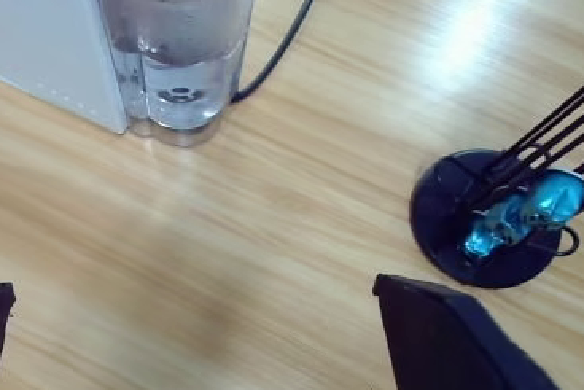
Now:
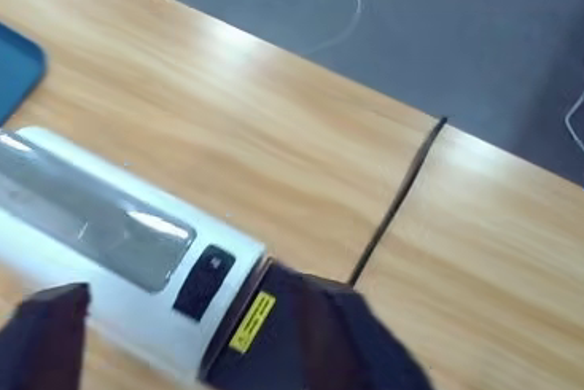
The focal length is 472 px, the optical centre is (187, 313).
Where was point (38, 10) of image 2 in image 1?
out of view
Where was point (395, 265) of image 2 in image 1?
out of view
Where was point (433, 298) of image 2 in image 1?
[412, 8]
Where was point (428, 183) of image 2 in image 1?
out of view
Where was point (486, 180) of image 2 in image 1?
out of view
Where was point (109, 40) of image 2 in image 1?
out of view
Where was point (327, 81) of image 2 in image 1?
out of view
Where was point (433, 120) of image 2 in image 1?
out of view
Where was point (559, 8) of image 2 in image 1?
out of view
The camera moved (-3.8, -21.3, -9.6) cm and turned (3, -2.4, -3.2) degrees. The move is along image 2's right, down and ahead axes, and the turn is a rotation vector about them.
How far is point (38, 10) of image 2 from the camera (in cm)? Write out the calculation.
In image 1: out of view, so can't triangulate
Depth by eye ≈ 61.6 cm
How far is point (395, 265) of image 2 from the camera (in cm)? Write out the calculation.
In image 1: out of view, so can't triangulate
Depth by eye ≈ 51.3 cm
